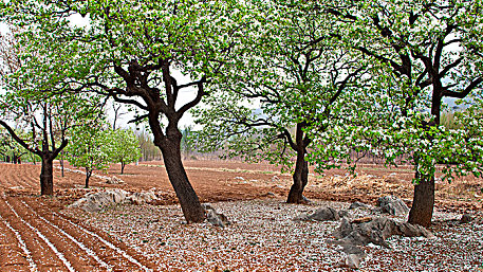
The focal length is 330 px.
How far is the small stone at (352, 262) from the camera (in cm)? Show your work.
Endpoints: (344, 260), (362, 260)
Real span ≈ 35.6 cm
Apparent span = 362 − 344 = 18 px
Distance = focal length × real span ÷ apparent span = 330 × 35.6 ÷ 18 = 652.7 cm
